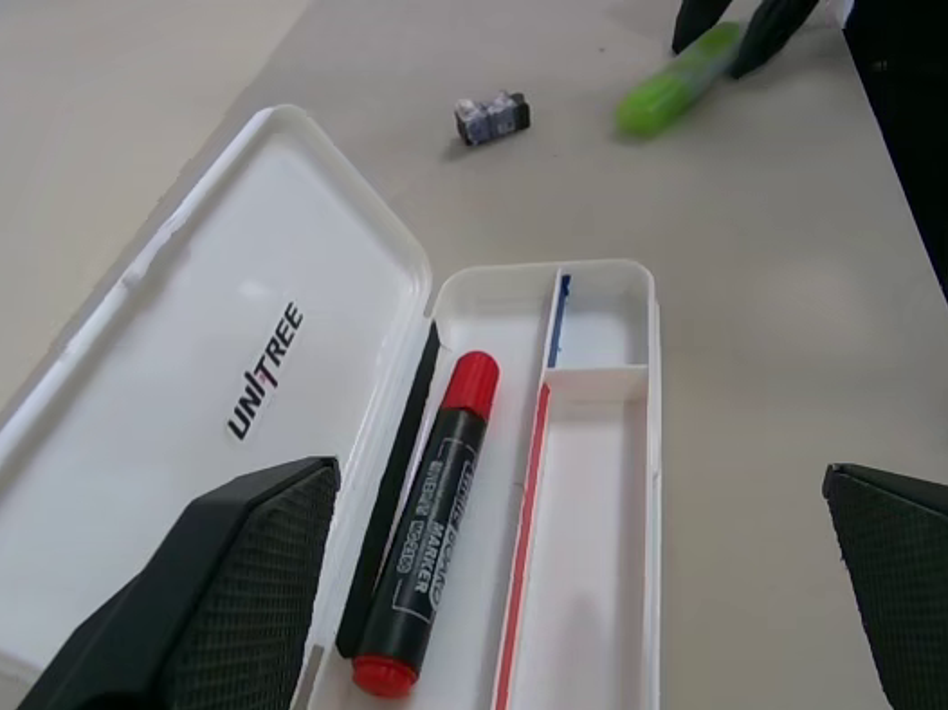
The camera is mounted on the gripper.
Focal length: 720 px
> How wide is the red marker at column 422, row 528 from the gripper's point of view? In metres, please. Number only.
0.018
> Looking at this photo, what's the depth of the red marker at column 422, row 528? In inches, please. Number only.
8.8
